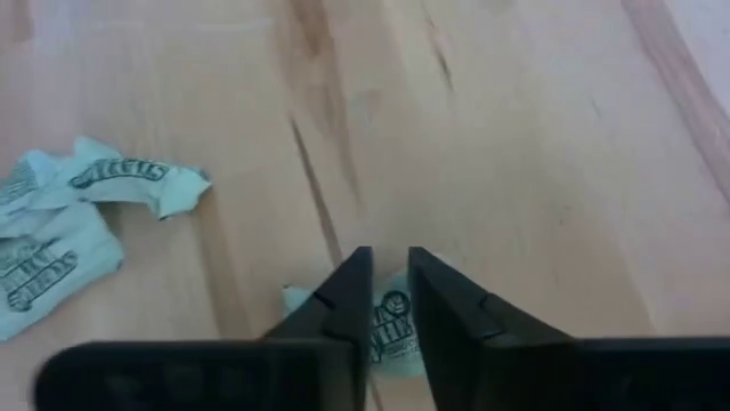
Query: Give me the depth of pixel <673, 177>.
Result: 11.5 centimeters.
Query: how far between pixel <434, 242> and pixel <164, 89>
Result: 11.2 centimeters.
Query: For the log: distance between pixel <142, 394> and pixel <226, 119>?
Result: 11.3 centimeters.
Query: Q: distance between pixel <673, 177> and pixel <284, 311>?
Result: 13.1 centimeters.
Query: What distance separates pixel <38, 147> from the camera?
Result: 13.8 centimeters.
Query: camera to pixel <284, 311> distance pls
Result: 12.2 centimeters.
Query: Compute the depth of pixel <434, 242> in camera coordinates.
Result: 12.0 centimeters.
Query: depth check: pixel <226, 119> vs pixel <142, 394>, which is farther
Result: Pixel <226, 119>.
